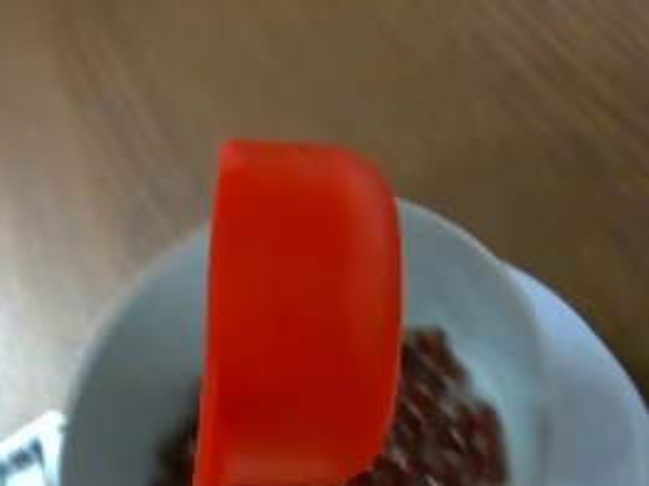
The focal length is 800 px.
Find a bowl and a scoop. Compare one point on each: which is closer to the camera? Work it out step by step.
Bowl: pixel (134, 393), depth ≈ 22.1 cm
Scoop: pixel (304, 240), depth ≈ 10.4 cm
Comparison: 10.4 < 22.1
Closer: scoop
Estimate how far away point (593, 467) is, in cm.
19.1
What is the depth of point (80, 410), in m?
0.211
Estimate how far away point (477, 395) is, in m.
0.206
